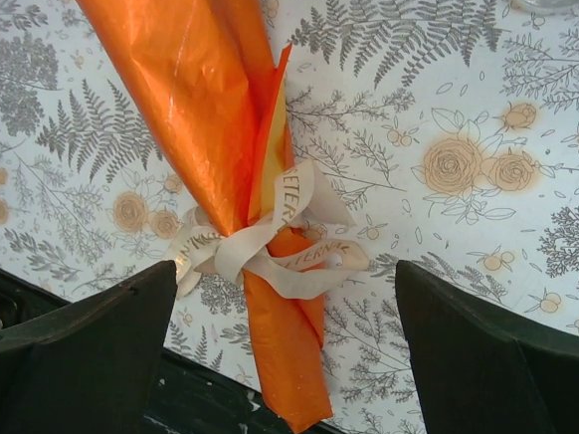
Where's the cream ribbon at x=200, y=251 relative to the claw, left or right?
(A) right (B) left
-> (B)
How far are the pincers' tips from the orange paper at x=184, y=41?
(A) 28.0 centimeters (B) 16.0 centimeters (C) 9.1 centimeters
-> (B)
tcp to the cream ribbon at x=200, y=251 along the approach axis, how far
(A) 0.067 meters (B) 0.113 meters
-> (A)
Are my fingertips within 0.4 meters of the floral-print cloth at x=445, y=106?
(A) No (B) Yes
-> (B)
